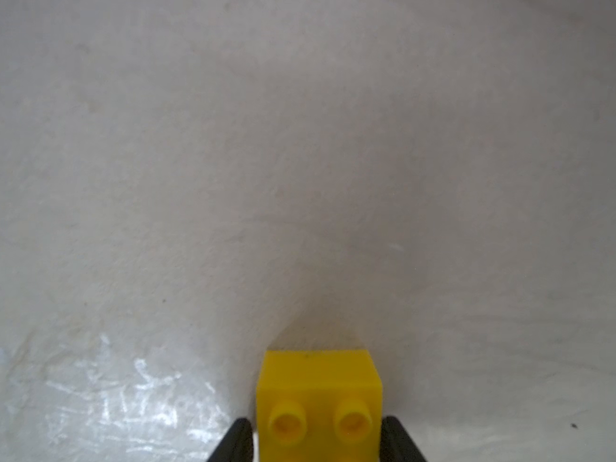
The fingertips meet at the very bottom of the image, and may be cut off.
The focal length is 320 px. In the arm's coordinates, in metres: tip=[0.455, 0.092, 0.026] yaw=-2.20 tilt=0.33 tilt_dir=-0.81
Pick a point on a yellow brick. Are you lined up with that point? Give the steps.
Yellow brick: pixel (319, 378)
Going straight down, the gripper lands at: (317, 440)
Gap right in the image ≈ -0.001 m
Gap up in the image ≈ 0.023 m
Image right, in the arm's axes = (cos(yaw), sin(yaw)) = (cos(-2.20), sin(-2.20)) = (-0.589, -0.808)
Image up, in the arm's axes = (-sin(yaw), cos(yaw)) = (0.808, -0.589)
Move = gap right × image right + gap up × image up = -0.001 × (-0.589, -0.808) + 0.023 × (0.808, -0.589) = (0.019, -0.013) m
New position = tip + move = (0.455, 0.092) + (0.019, -0.013) = (0.474, 0.079) m
Length of the move = √(0.019² + (-0.013)²) = 0.023 m
Lined up (within 0.02 m)? 0.023 ≥ 0.02, so no
